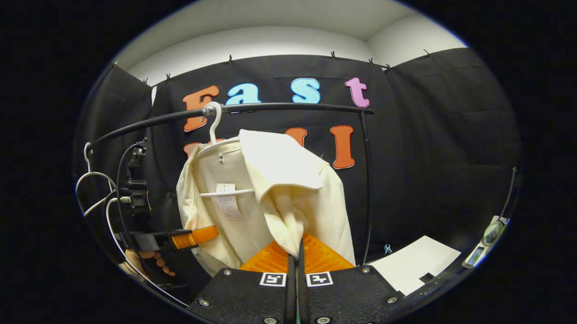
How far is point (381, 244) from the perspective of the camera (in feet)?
3.484

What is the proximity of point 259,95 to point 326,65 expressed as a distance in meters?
0.613

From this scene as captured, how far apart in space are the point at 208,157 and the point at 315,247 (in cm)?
24.8

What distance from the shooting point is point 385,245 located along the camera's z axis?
3.494 feet

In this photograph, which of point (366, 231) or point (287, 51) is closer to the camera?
point (366, 231)

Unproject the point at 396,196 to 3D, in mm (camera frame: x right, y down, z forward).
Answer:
(944, 344, 1039)

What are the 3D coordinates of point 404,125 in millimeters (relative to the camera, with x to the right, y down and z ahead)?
(1004, -369, 992)

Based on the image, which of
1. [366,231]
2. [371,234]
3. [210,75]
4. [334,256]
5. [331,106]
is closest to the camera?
[334,256]

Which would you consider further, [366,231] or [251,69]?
[251,69]

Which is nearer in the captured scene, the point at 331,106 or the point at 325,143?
the point at 331,106

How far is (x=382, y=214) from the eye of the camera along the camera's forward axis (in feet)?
3.407

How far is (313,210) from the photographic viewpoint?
0.544 ft

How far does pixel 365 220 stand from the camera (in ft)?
3.375

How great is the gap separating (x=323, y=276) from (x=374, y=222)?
4.291ft

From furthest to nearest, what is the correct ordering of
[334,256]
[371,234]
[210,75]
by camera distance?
1. [371,234]
2. [210,75]
3. [334,256]

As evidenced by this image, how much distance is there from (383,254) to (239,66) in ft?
7.903

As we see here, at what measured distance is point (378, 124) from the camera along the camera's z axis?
0.996 metres

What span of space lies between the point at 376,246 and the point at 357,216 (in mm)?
552

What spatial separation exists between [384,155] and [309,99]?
745 mm

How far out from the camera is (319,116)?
0.953m

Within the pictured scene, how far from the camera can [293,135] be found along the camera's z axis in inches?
36.84

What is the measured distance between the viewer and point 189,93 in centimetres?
87.3

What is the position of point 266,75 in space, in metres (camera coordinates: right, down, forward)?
(-0.164, -0.705, 0.912)
